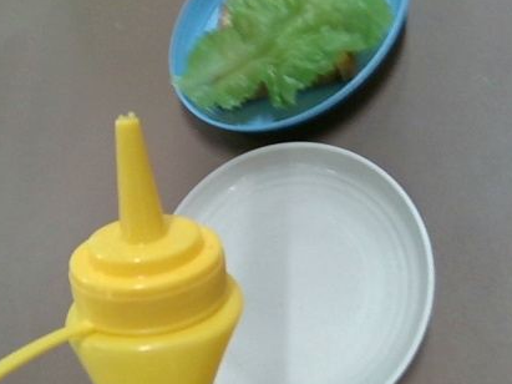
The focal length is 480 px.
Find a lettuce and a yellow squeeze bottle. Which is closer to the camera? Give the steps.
Lettuce: at (289, 30), depth ≈ 35.6 cm
Yellow squeeze bottle: at (156, 294), depth ≈ 10.1 cm
Depths: 10.1 < 35.6
Closer to the camera: yellow squeeze bottle
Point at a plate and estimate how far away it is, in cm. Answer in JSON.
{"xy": [328, 251], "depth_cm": 33.1}
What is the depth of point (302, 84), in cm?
35.5
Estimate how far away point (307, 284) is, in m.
0.332
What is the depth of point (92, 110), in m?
0.488
